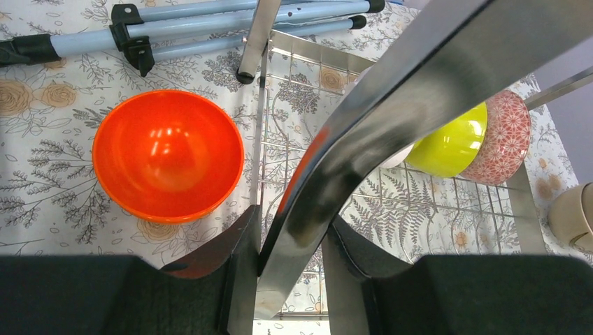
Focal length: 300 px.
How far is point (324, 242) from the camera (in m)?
0.134
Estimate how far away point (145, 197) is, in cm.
23.8
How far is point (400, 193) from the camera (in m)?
0.406
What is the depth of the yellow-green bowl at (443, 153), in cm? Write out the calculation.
True size ≈ 8.0 cm
Edges: (419, 169), (485, 129)
Size in the image = sqrt((485 - 419)^2 + (169 - 129)^2) = 77 px
Depth = focal length * true size / size in the image = 300 * 8.0 / 77 = 31.2 cm
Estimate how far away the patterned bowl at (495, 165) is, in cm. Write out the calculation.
True size ≈ 10.3 cm
Edges: (486, 184), (518, 95)
Size in the image = sqrt((518 - 486)^2 + (184 - 95)^2) = 95 px
Depth = focal length * true size / size in the image = 300 * 10.3 / 95 = 32.5 cm
